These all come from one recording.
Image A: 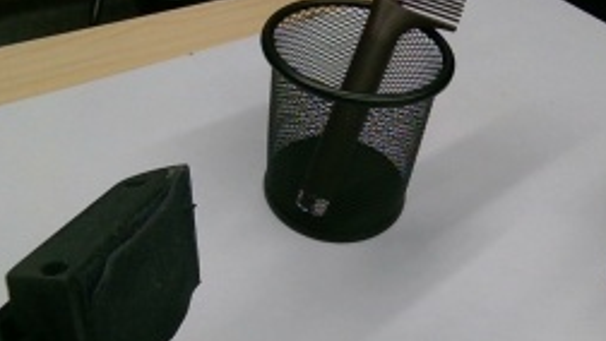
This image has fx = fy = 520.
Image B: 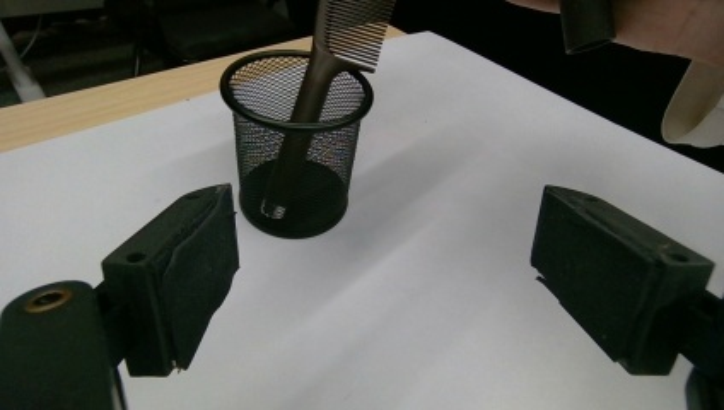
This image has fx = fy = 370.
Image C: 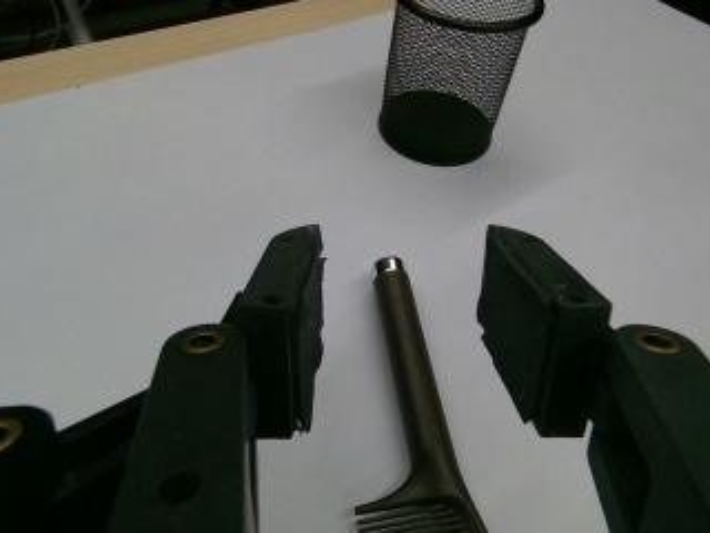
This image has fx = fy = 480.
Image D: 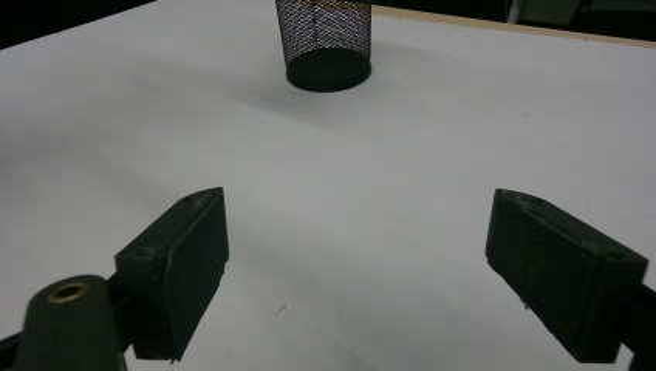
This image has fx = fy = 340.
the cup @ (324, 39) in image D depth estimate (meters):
0.269
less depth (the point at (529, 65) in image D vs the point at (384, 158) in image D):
point at (384, 158) in image D
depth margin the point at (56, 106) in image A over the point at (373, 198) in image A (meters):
0.083
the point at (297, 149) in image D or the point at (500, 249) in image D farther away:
point at (297, 149) in image D
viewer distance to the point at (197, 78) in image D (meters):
0.338
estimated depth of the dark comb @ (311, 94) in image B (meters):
0.239
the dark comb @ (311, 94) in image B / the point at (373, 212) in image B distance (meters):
0.104
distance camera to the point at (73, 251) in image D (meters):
0.190
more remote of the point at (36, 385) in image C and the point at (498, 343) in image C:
point at (36, 385) in image C
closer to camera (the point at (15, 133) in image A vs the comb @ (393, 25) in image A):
comb @ (393, 25) in image A
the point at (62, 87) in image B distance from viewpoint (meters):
1.353
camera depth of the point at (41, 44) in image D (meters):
0.435
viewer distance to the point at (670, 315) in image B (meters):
0.067
